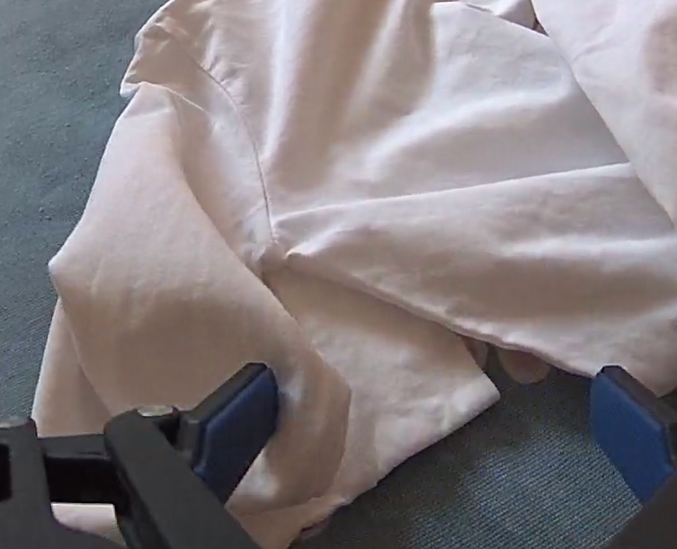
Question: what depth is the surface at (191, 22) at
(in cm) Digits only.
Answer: 33.3

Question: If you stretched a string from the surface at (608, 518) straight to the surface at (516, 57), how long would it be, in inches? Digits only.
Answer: 7.7

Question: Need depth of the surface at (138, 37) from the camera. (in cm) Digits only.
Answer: 33.1

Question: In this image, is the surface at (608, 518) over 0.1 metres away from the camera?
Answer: yes

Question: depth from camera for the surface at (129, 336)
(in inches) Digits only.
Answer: 6.8

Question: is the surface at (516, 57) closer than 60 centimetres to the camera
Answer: yes

